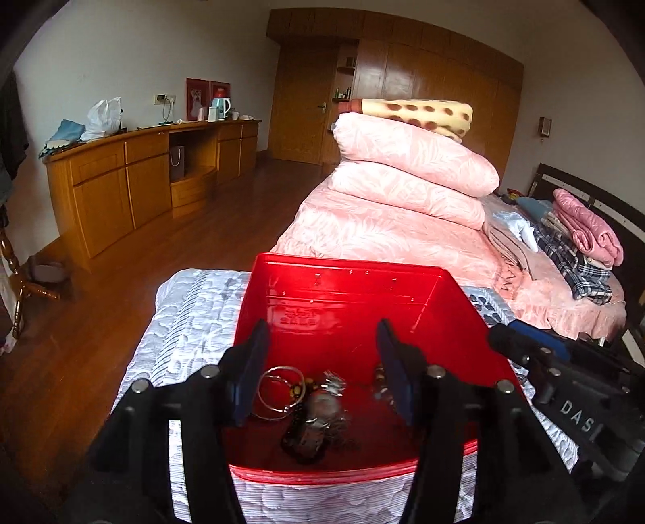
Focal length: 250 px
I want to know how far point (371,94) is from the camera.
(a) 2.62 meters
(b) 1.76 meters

a

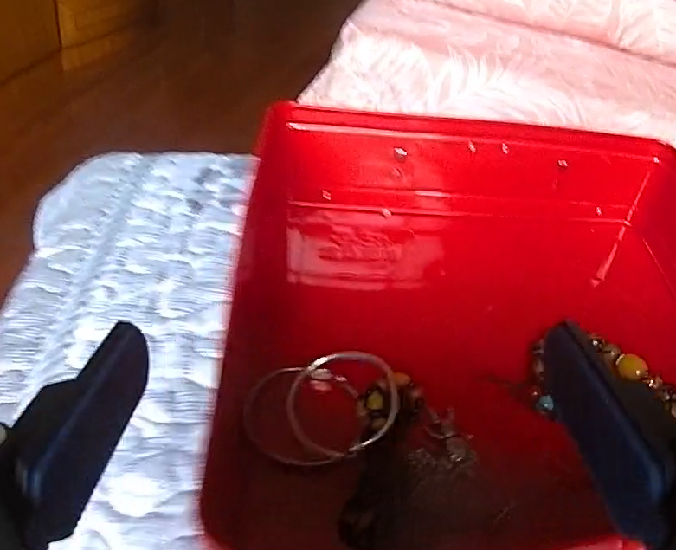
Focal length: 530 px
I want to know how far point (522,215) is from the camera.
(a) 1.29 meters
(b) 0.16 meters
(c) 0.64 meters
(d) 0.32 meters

d

